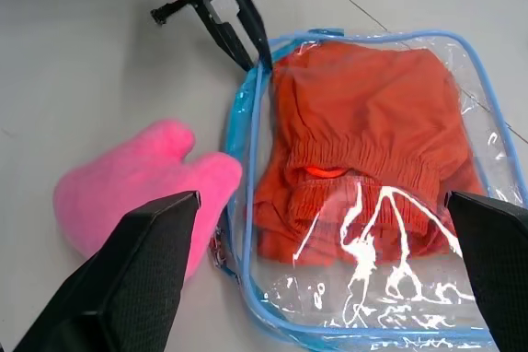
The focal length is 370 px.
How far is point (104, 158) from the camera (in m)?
0.21
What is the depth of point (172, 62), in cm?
32.0
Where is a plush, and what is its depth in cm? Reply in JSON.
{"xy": [145, 169], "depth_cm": 20.4}
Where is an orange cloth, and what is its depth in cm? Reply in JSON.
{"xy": [371, 116], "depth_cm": 27.0}
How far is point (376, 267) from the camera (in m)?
0.23
